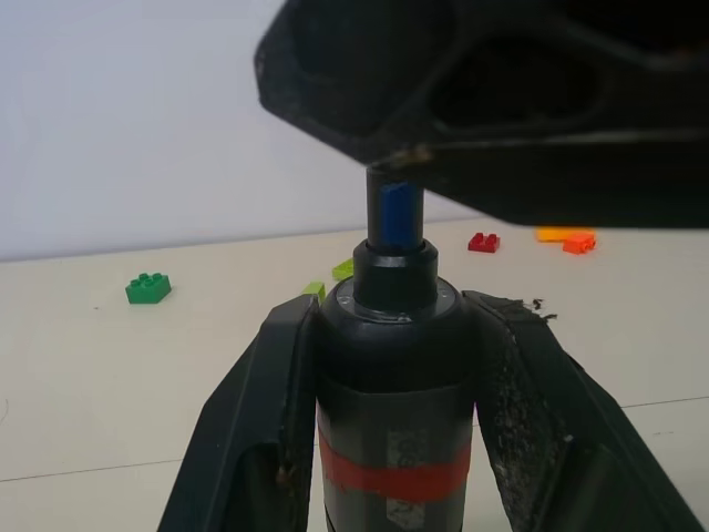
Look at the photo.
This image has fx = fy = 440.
Depth of the electric screwdriver near (390, 367) from the viewer? Answer in millimetres. A rough figure will do. 78 mm
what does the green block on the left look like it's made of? it looks like it's made of plastic.
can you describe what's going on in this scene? a dark gripper is around a black cylindrical tool with a red band, right in front of the camera. behind it is a pale tabletop with a few colourful toy bricks scattered about, and a plain light wall at the back.
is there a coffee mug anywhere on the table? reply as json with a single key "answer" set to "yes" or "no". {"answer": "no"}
Camera distance of point (343, 406)? Answer in millimetres. A rough figure will do. 84 mm
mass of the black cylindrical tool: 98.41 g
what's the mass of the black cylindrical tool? the black cylindrical tool has a mass of 98.41 g.
